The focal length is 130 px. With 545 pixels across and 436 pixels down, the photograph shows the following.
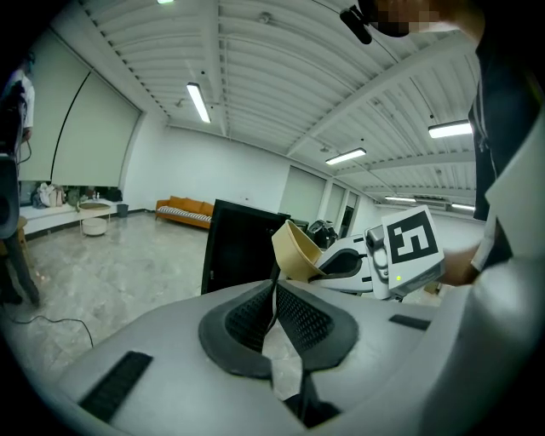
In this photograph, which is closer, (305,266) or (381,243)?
(381,243)

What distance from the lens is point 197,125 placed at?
3022 millimetres

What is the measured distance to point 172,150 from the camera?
3.028m

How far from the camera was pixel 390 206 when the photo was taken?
15.024 feet

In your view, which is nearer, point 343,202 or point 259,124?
point 259,124

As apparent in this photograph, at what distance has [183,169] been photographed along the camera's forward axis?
127.60 inches

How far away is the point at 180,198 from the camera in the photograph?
10.388ft

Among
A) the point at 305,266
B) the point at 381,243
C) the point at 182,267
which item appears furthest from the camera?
the point at 182,267

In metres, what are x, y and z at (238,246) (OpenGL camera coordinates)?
(-0.221, -0.181, -0.767)

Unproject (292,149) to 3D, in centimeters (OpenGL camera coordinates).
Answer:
(56.1, 205.0, -358.8)

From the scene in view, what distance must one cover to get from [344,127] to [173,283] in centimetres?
386.8

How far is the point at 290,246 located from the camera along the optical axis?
0.195 metres

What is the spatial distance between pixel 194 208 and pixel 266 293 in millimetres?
3890

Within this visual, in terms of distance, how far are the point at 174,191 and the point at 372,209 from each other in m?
8.002

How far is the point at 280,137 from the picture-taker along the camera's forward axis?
3321 mm

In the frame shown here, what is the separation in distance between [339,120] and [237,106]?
7.155 feet

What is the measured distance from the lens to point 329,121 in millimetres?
1972

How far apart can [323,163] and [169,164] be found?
501.3cm

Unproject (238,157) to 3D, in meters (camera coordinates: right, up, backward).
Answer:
(-1.108, 1.841, -3.693)

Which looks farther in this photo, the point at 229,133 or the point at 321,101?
the point at 229,133

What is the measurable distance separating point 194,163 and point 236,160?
4.172 feet

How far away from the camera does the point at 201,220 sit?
9.937 ft

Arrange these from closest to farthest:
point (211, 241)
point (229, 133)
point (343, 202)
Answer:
point (211, 241), point (229, 133), point (343, 202)
